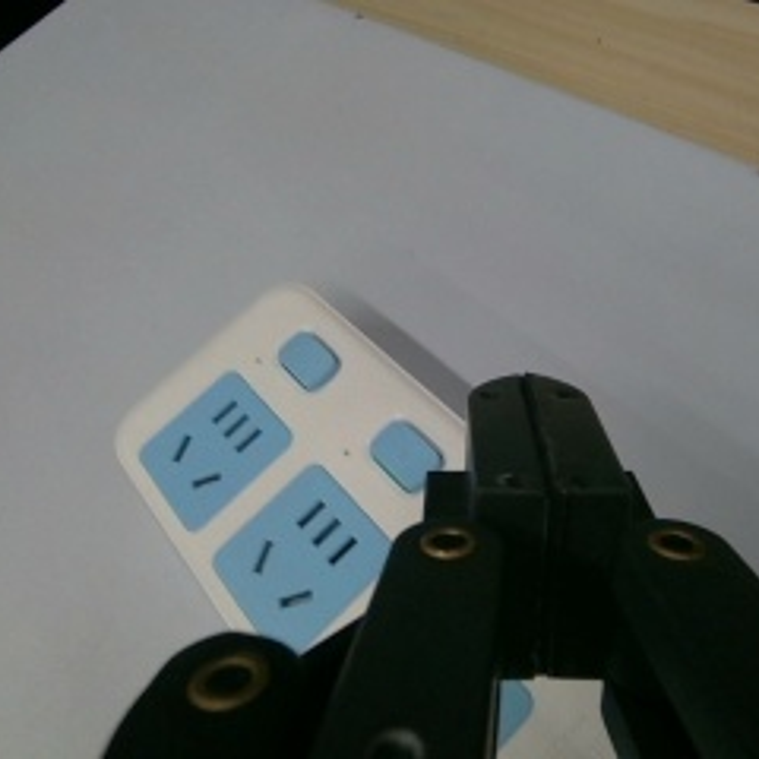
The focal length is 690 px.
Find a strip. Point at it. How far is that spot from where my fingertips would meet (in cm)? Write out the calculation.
Where the fingertips would meet: pixel (505, 419), depth ~ 11.2 cm
Strip: pixel (257, 475), depth ~ 17.0 cm
Ahead = object depth - fingertip depth = 17.0 - 11.2 = 5.8 cm
Right of the fingertips ~ -5.7 cm
Down from the fingertips ~ 1.7 cm
Total distance = sqrt(ahead**2 + right**2 + down**2) = sqrt(5.8**2 + (-5.7)**2 + 1.7**2) = 8.3 cm
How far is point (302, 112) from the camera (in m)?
0.290
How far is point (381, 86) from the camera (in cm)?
28.3
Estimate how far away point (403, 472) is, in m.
0.159
